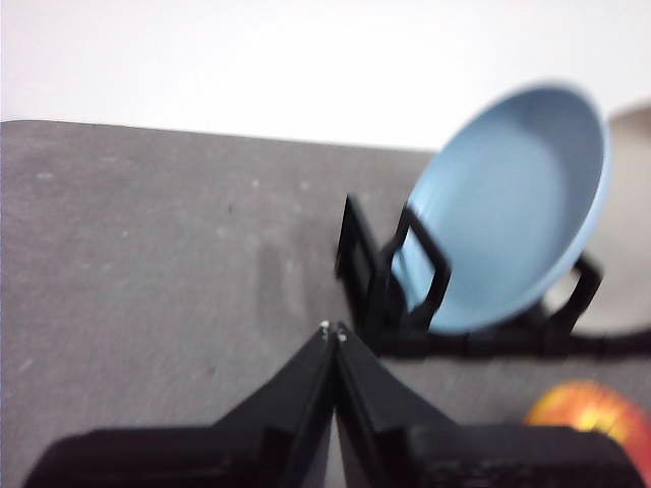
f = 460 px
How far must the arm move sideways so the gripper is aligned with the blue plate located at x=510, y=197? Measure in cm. Seen from the wrist camera, the blue plate is offset from the fingertips by 14.2 cm right.
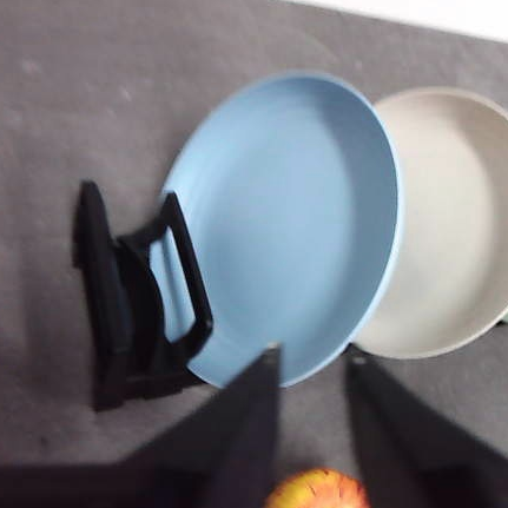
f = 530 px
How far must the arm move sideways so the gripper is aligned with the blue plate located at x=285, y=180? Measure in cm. Seen from the wrist camera, the blue plate is offset from the fingertips by 1.9 cm left.
